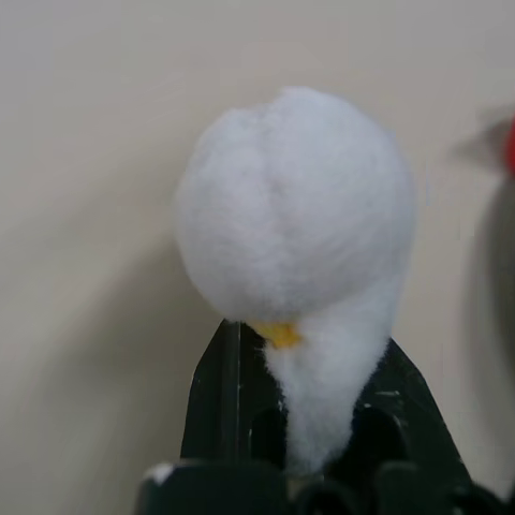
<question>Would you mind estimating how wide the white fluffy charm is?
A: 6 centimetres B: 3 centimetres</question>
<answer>B</answer>
